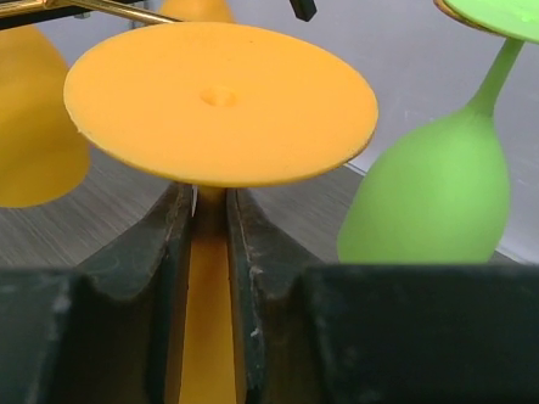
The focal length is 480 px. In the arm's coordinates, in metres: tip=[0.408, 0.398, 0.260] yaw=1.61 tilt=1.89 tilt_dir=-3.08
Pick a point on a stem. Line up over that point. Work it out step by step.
Stem: pixel (482, 104)
Where the gripper would land: (207, 191)
Error right in the image ≈ 0.130 m
Error up in the image ≈ 0.081 m
Image right, in the arm's axes = (cos(yaw), sin(yaw)) = (cos(1.61), sin(1.61)) = (-0.039, 0.999)
Image up, in the arm's axes = (-sin(yaw), cos(yaw)) = (-0.999, -0.039)
Move = error right × image right + error up × image up = 0.130 × (-0.039, 0.999) + 0.081 × (-0.999, -0.039) = (-0.086, 0.127) m
Target = tip + move = (0.408, 0.398) + (-0.086, 0.127) = (0.322, 0.525) m
Length of the move = √((-0.086)² + 0.127²) = 0.153 m
Already lined up (within 0.02 m)? 0.153 ≥ 0.02, so no
